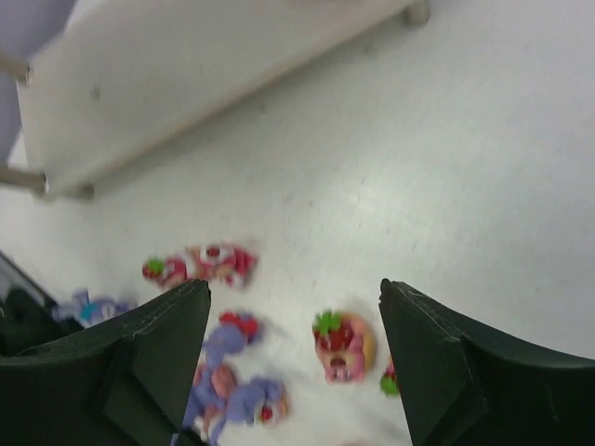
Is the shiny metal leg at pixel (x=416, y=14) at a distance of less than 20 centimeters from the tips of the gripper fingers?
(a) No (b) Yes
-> (a) No
